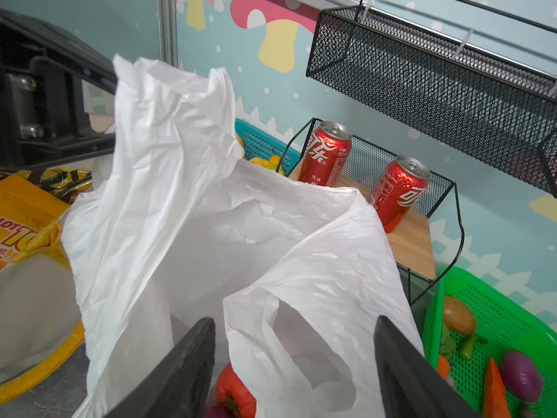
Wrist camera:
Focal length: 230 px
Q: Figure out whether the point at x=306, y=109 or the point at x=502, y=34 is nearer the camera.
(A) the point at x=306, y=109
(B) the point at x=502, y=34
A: (B) the point at x=502, y=34
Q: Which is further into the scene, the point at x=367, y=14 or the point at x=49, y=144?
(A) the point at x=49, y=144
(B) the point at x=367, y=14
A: (B) the point at x=367, y=14
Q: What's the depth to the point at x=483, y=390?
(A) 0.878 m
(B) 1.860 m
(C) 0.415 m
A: (C) 0.415 m
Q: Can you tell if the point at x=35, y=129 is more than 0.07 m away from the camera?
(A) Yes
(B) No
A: (A) Yes
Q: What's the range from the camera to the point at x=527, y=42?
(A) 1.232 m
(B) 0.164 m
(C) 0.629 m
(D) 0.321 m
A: (D) 0.321 m
